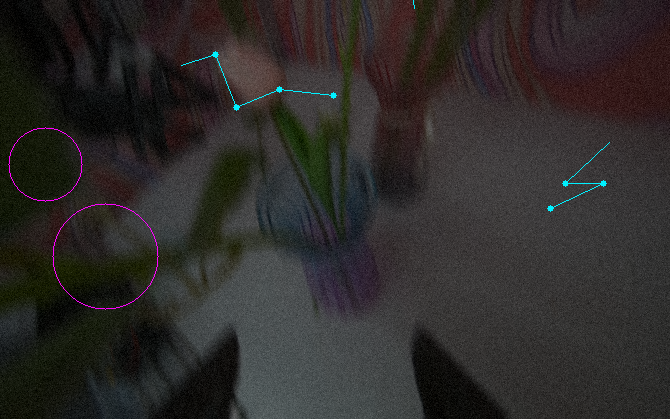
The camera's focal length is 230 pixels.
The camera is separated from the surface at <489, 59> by 50.7 cm.
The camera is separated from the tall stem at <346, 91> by 16.0 cm.
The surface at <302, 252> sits 16.9 cm from the camera.
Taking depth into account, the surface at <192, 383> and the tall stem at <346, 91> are 16.3 cm apart.
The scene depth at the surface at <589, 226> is 34.2 cm.
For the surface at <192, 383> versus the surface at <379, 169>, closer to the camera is the surface at <192, 383>.
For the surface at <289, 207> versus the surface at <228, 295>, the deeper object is the surface at <228, 295>.
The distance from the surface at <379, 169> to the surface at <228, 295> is 32.1 cm.
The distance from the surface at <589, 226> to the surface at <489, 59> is 36.7 cm.
